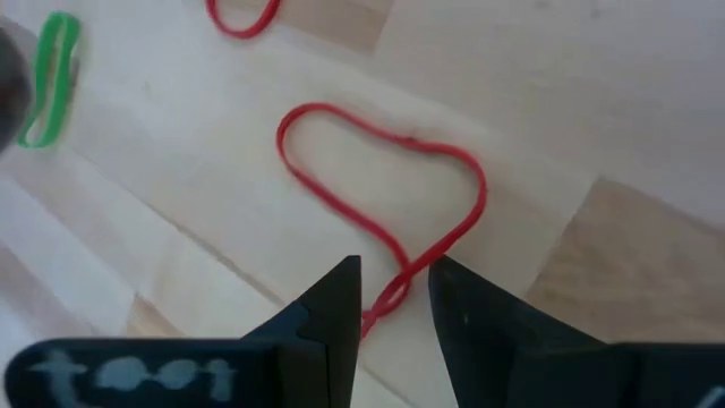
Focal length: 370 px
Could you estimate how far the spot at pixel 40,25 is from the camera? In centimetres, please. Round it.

20 centimetres

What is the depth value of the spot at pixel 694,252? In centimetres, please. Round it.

8 centimetres

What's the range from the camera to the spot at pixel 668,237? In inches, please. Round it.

3 inches

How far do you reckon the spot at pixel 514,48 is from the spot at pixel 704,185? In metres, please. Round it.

0.05 metres

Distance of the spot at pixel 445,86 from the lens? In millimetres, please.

105 millimetres

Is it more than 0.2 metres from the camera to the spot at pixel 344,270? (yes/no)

No

